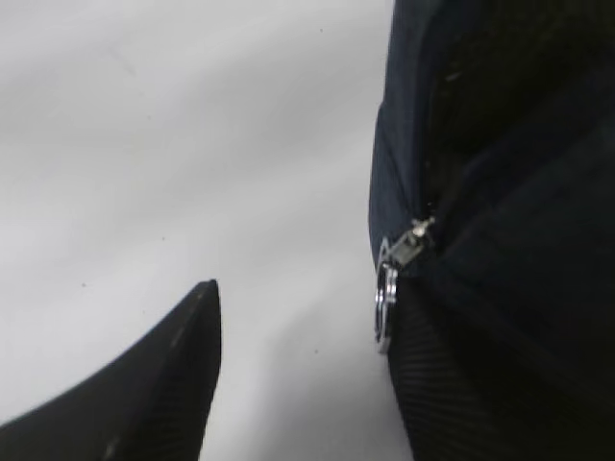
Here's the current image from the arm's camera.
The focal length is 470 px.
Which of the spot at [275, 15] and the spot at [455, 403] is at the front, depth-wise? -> the spot at [455, 403]
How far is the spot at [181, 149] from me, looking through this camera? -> 27.5 centimetres
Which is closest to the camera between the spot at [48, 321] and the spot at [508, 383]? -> the spot at [508, 383]
